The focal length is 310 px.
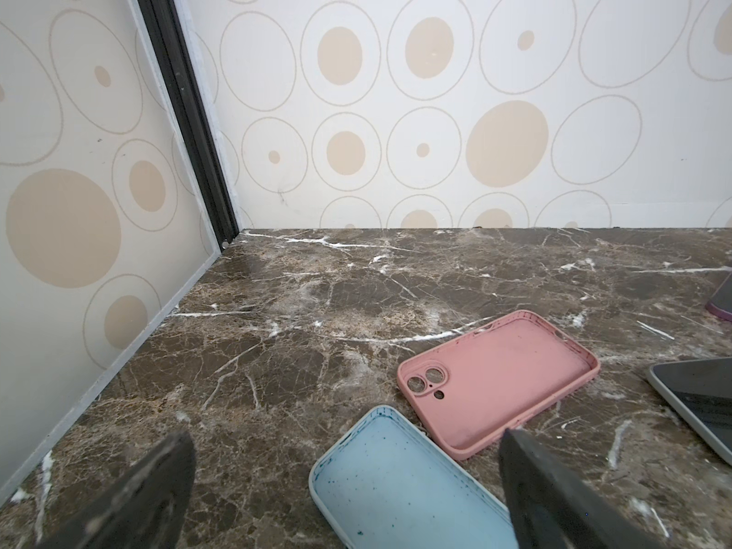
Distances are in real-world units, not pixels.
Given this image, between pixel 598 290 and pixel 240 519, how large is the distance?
36.9cm

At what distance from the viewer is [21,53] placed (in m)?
0.241

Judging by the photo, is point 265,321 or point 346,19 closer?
point 265,321

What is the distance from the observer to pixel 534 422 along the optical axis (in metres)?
0.222

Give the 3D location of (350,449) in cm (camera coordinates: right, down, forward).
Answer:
(-1.1, 11.0, 20.6)

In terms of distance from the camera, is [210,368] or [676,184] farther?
[676,184]

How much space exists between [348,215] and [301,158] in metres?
0.109

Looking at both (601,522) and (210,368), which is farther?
(210,368)

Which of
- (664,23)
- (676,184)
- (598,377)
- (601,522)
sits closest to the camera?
(601,522)

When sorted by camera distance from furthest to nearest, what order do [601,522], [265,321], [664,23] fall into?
[664,23], [265,321], [601,522]

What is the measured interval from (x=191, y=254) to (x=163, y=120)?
17.5 centimetres

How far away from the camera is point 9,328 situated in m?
0.230

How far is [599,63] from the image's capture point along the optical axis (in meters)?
0.386

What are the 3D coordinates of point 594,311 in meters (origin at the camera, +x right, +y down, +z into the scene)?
(0.217, 0.033, 0.308)

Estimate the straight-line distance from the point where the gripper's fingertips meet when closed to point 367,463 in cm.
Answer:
12.3

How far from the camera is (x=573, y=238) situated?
41.7 cm

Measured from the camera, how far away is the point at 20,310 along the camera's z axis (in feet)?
0.781

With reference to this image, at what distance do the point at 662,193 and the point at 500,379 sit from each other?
411mm

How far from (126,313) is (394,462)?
1.101 ft

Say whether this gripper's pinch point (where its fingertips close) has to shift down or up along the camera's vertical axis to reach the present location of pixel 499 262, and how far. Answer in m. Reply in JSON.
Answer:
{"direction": "up", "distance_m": 0.064}

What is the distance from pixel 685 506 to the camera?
0.182 metres

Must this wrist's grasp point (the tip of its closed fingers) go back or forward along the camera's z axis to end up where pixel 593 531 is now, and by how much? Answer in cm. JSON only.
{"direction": "back", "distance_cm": 3.1}

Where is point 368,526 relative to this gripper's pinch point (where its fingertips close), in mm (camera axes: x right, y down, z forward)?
(7, 82, 80)

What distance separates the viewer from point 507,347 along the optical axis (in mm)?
271

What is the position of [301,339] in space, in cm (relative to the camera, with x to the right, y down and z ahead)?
(-6.3, 5.8, 29.0)

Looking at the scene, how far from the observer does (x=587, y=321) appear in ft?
0.977

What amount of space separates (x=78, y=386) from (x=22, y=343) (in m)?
0.068
